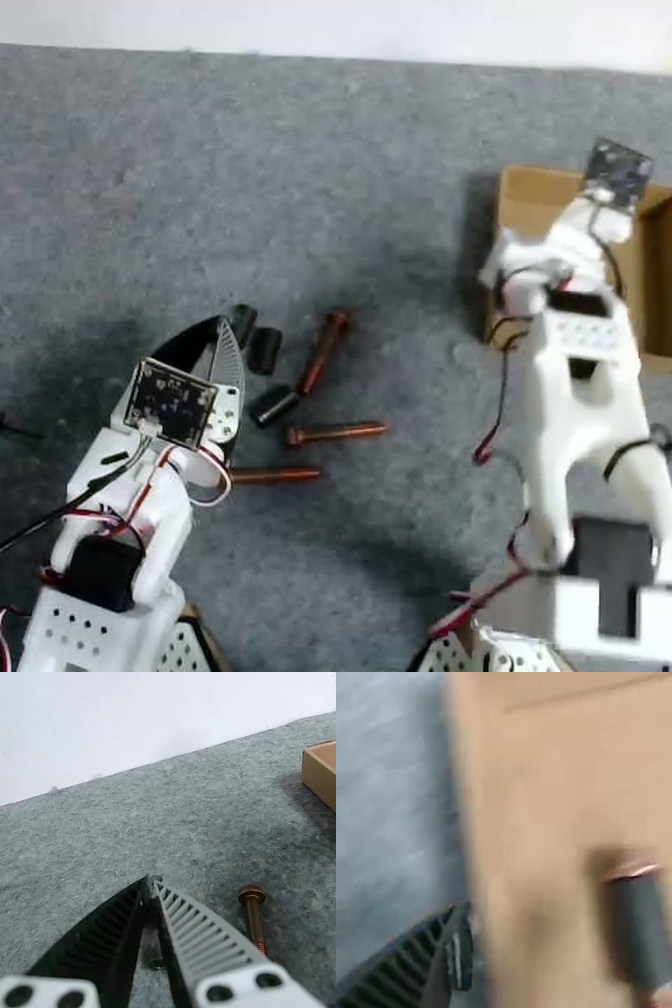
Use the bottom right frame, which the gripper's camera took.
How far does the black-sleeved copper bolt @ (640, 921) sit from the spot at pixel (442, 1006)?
8.6 cm
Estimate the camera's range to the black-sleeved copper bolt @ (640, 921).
17.0 cm
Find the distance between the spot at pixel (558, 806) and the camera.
20.2 cm
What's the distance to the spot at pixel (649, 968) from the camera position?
16.6 cm
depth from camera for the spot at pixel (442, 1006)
10.4 cm
